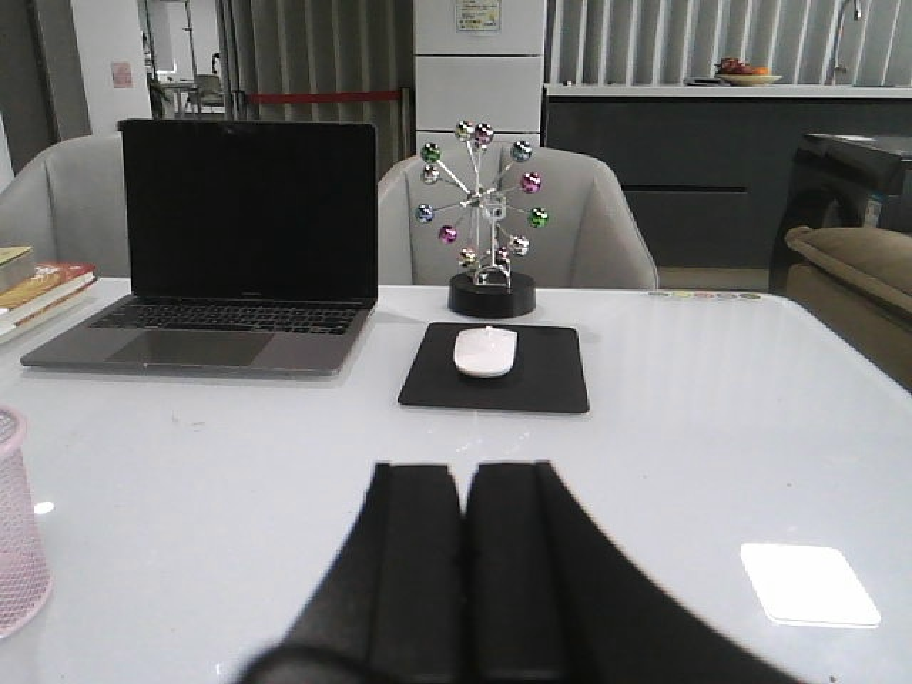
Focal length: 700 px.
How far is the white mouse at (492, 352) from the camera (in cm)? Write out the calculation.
Physical size: about 5.6 cm
Edges: (453, 352), (515, 352)
Size in pixels = 515 - 453 = 62 px
Distance from the camera = focal length * physical size / size in pixels = 700 * 5.6 / 62 = 63.2 cm
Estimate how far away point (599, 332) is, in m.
0.76
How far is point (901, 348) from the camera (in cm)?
120.8
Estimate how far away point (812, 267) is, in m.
1.55
